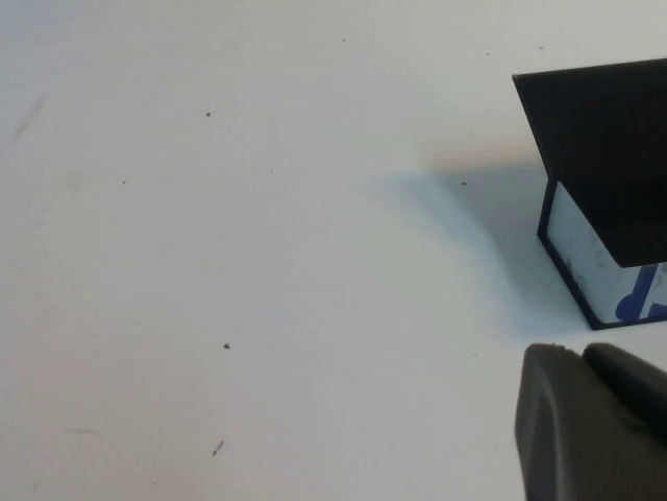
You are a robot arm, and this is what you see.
Tell me how far into the scene point [260, 125] sits, measured from the camera. No need to be exact. Tell me briefly. Looks like 48 cm.
Point [114, 398] or point [437, 159]: which one is farther away from the camera? Answer in a sentence. Point [437, 159] sits farther back.
which is nearer, point [329, 25] or point [261, 350]
Answer in a sentence. It looks like point [261, 350] is nearer.
Could you estimate how far point [80, 375] is from the camera? No need to be exact. Answer in a sentence. Its depth is about 32 cm.
Camera-to-point [437, 438] range? No need to be exact. Tell me briefly. 28 cm from the camera.
